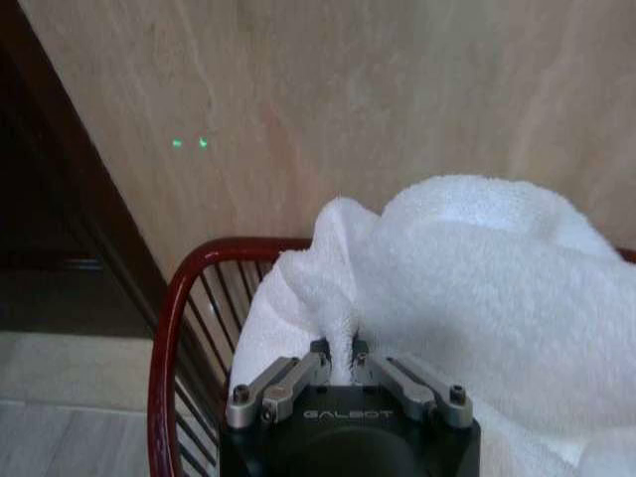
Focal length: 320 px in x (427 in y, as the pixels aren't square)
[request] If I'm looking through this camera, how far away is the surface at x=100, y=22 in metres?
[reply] 0.198
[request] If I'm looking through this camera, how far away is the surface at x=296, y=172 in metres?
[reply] 0.251
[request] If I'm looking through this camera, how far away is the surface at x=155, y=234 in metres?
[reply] 0.307
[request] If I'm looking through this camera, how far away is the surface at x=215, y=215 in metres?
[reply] 0.286
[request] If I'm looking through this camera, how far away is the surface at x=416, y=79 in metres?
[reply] 0.201
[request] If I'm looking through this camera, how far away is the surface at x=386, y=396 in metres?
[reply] 0.142
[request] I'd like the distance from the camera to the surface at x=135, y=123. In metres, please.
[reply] 0.238
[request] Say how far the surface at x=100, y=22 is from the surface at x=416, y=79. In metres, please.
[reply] 0.198
